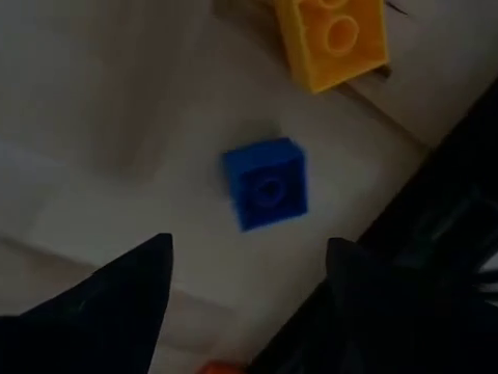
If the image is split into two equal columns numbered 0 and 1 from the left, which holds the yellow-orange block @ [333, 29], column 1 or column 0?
Column 1
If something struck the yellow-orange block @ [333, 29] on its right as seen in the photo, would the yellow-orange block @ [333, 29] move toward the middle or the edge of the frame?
The middle
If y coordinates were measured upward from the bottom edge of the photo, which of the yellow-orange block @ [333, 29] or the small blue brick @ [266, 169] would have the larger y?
The yellow-orange block
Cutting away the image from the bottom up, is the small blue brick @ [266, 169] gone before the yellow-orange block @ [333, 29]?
Yes
